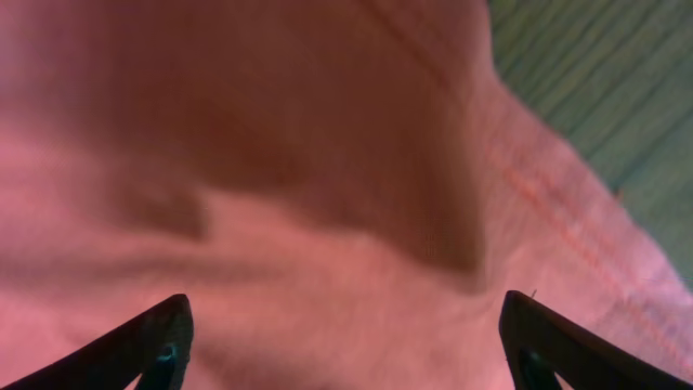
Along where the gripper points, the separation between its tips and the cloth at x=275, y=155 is 3 centimetres.
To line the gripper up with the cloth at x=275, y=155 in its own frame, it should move 2 centimetres left and 4 centimetres up.
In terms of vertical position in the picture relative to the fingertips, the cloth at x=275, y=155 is further up.
